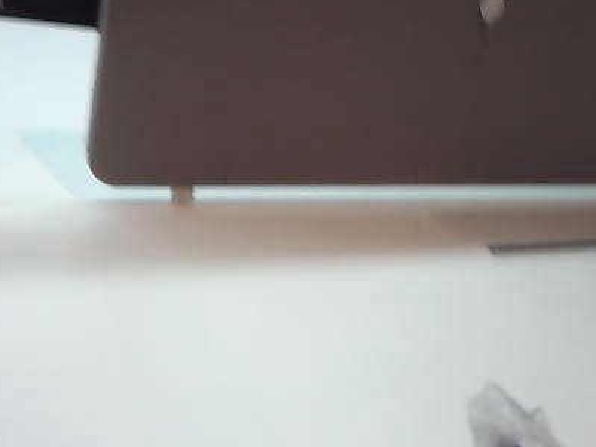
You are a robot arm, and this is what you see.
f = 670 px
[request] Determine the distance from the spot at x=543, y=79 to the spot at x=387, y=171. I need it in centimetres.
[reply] Roughly 23cm in a straight line.
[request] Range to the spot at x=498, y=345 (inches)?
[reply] Maybe 23in.
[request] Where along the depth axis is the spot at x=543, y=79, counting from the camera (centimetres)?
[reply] The camera is 82cm from the spot at x=543, y=79.
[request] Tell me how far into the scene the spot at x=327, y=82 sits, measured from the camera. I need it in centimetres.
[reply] The camera is 69cm from the spot at x=327, y=82.
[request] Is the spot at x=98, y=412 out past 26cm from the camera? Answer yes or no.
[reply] yes
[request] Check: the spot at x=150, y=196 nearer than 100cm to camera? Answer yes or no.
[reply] yes
